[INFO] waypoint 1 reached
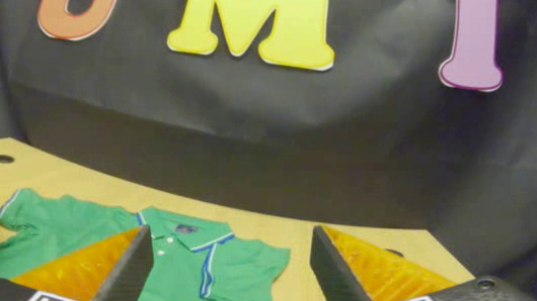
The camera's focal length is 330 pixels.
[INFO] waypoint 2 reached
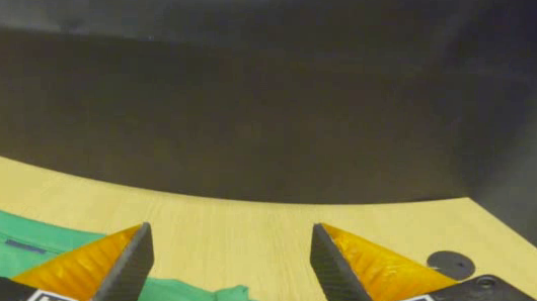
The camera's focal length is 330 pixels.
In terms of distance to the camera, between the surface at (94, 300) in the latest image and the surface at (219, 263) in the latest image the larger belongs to the surface at (219, 263) in the latest image.
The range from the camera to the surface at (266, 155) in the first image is 65.5 cm.
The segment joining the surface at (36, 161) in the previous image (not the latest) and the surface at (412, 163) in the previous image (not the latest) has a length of 86.9 cm.
